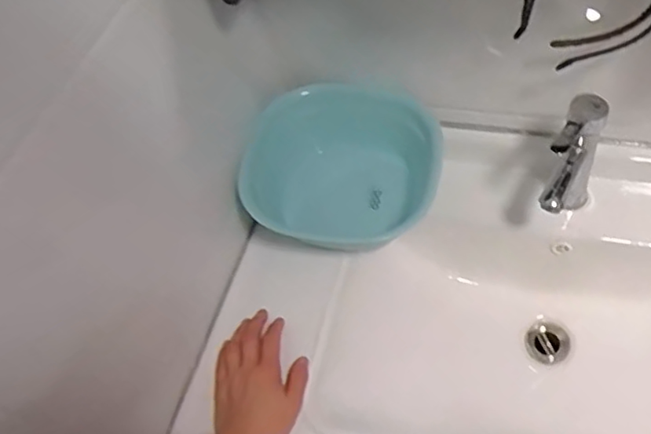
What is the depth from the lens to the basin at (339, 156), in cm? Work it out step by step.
Edges: (238, 165), (442, 165)
Real size across the line of sight ≈ 26.5 cm
Size in pixels = 442 - 238 = 204 px
Focal length ≈ 600 px
Depth = focal length · real size / size in pixels = 600 · 26.5 / 204 = 77.9 cm
